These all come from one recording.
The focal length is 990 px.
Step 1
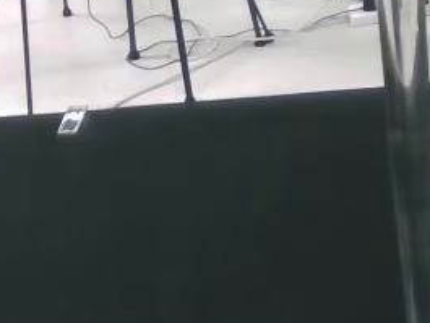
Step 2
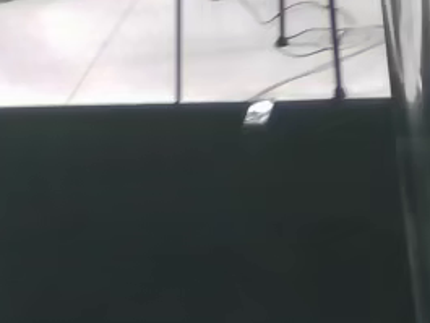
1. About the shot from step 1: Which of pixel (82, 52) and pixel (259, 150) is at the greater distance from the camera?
pixel (82, 52)
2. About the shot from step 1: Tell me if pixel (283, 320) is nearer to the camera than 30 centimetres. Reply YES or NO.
NO
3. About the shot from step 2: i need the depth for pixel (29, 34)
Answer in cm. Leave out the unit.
287.5
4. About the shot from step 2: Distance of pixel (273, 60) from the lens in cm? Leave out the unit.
252.3
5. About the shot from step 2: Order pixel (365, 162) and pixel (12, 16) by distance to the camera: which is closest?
pixel (365, 162)
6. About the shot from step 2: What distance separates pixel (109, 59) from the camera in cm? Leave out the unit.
267.0
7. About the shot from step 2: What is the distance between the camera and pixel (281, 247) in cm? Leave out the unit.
69.2
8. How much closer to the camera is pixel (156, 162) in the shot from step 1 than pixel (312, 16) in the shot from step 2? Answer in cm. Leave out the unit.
188.3
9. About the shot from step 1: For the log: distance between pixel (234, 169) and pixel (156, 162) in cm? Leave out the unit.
6.7
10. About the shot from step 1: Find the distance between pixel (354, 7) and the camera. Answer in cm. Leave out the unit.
271.1
